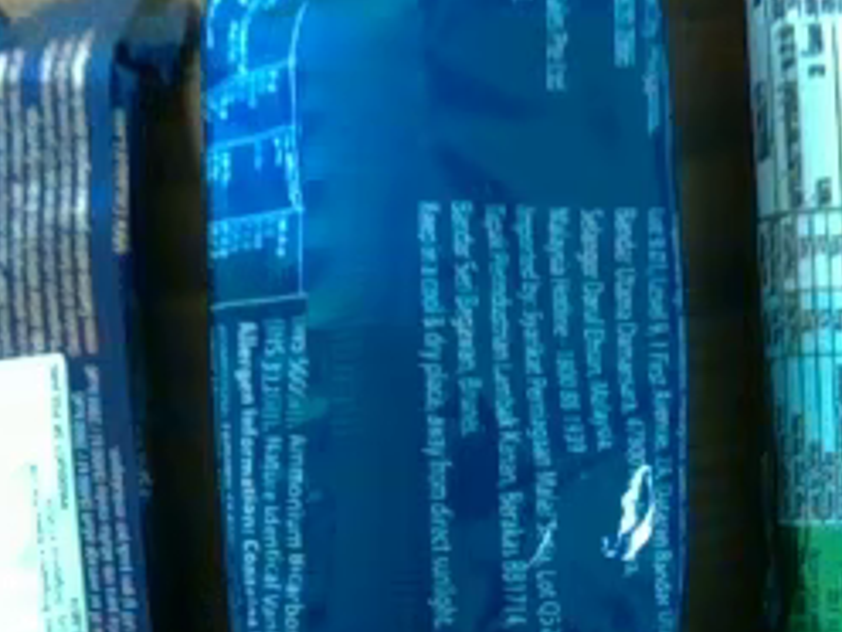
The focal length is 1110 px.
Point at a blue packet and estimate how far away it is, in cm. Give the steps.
Location: (453, 423)
Edge pixels: (218, 431), (684, 431)
Size in the image = 684 − 218 = 466 px
Physical size ≈ 4.4 cm
Distance = focal length × physical size ÷ size in the image = 1110 × 4.4 ÷ 466 = 10.5 cm
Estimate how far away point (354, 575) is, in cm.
9.8
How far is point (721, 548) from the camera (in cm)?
13.5
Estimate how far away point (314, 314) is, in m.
0.103
